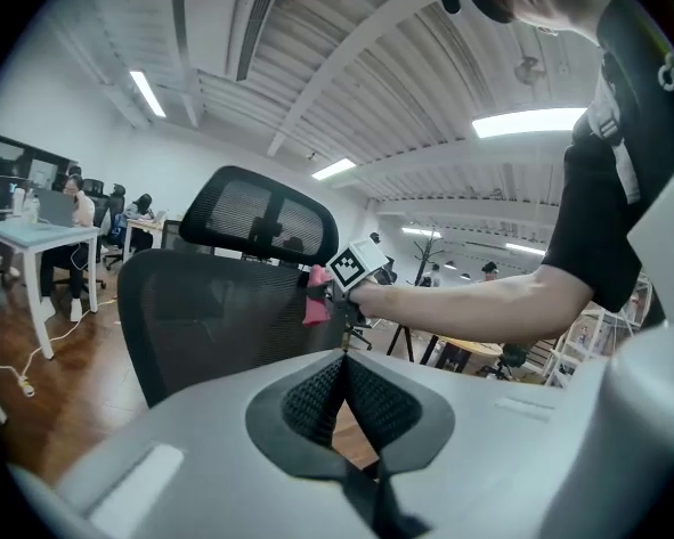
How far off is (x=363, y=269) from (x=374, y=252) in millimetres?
48

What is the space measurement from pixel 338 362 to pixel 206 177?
4005mm

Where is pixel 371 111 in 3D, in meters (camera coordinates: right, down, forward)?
(0.395, -1.914, 1.618)

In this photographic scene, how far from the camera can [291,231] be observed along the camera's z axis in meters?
0.36

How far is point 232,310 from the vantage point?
283 millimetres

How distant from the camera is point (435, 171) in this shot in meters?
2.34

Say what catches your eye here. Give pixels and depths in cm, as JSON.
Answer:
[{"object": "backrest", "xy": [226, 323], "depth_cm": 27.3}, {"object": "pink cloth", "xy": [315, 312], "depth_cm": 39.5}]

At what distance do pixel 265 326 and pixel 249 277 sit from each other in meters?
0.10

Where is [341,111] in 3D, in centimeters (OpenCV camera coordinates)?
(4.2, -204.0, 175.4)

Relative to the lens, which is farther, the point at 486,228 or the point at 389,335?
the point at 486,228

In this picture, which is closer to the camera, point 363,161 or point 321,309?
point 321,309

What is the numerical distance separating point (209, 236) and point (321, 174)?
305.5 centimetres

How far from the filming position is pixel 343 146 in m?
2.58

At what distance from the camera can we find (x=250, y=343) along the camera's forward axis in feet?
0.98

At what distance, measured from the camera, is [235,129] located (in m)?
2.59

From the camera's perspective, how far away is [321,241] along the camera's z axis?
403 mm

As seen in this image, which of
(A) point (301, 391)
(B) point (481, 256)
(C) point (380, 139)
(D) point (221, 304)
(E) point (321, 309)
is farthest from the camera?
(B) point (481, 256)

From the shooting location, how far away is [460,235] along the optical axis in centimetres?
393.4
